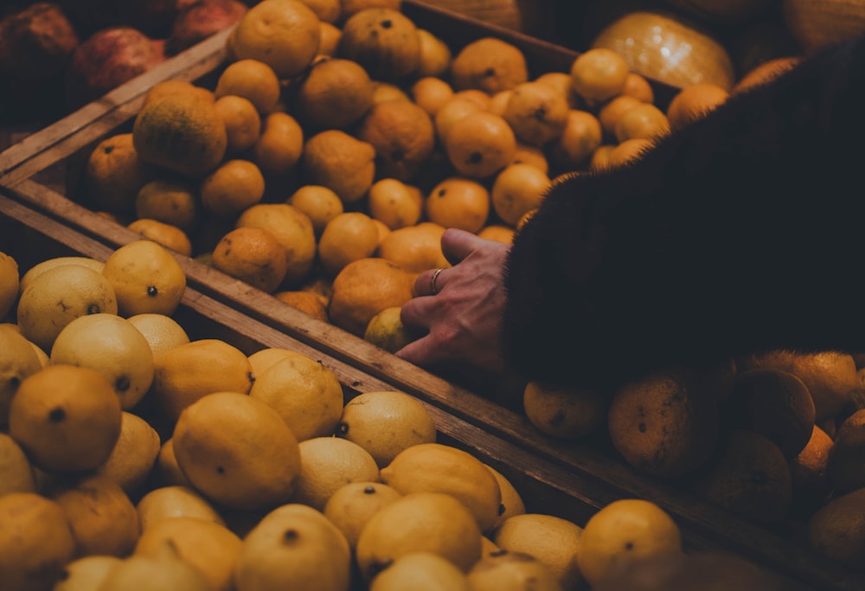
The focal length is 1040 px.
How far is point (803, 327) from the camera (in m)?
0.76
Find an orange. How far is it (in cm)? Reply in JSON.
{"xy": [663, 423], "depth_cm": 77.6}
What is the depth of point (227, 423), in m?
0.67
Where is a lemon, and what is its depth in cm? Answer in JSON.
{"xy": [237, 451], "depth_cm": 66.5}
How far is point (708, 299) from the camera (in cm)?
75.9
